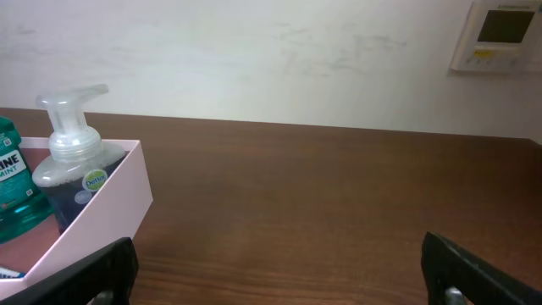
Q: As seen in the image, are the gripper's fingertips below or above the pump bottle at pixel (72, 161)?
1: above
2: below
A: 2
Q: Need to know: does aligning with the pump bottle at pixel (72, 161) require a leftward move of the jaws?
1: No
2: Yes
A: 2
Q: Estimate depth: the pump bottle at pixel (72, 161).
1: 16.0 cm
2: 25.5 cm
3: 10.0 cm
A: 2
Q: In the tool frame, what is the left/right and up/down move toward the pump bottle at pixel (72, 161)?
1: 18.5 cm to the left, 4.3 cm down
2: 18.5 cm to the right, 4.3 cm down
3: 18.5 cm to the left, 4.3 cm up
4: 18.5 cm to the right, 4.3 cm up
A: 1
